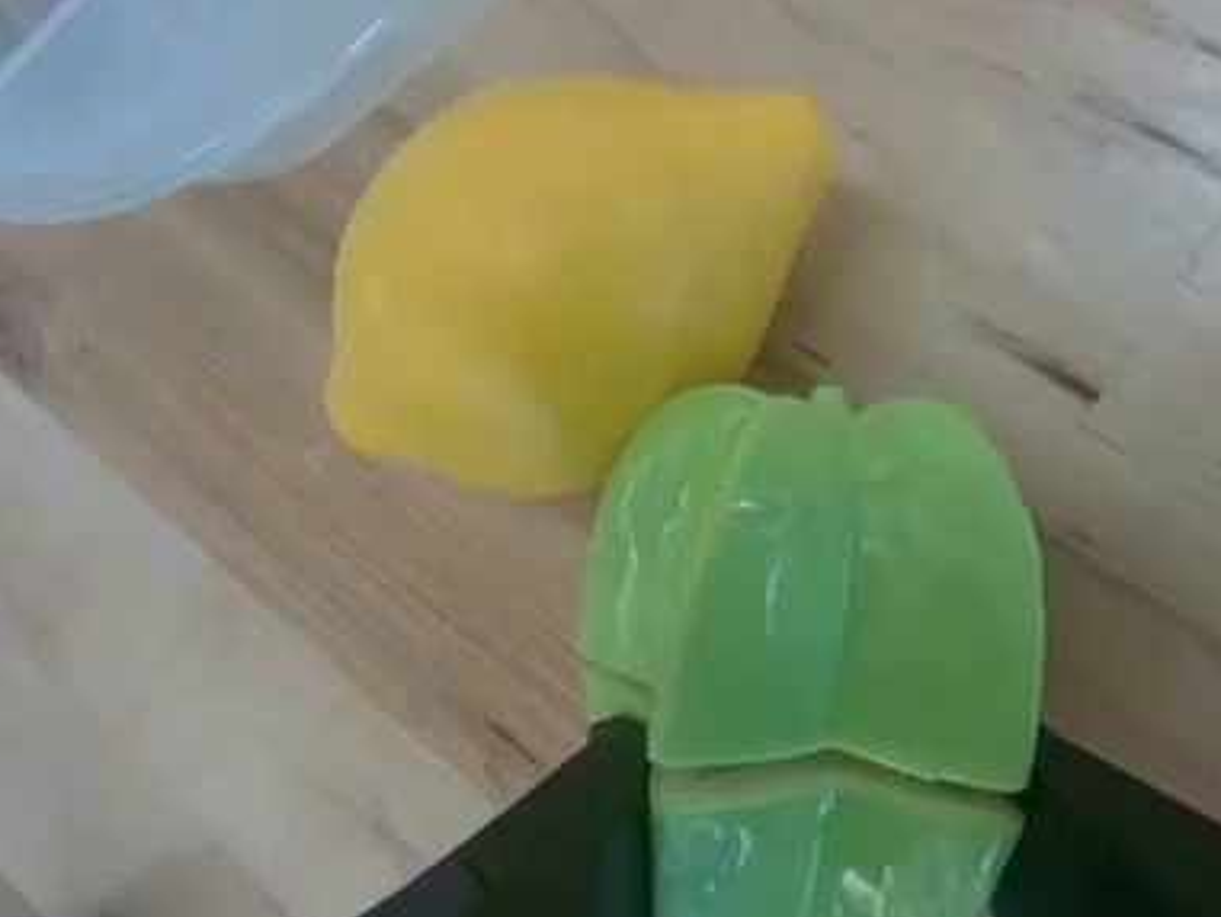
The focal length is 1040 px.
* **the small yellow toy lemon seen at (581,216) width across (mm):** 45
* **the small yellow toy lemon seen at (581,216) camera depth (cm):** 10.0
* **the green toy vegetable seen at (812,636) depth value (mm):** 87
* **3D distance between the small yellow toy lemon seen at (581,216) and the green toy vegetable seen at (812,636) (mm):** 47
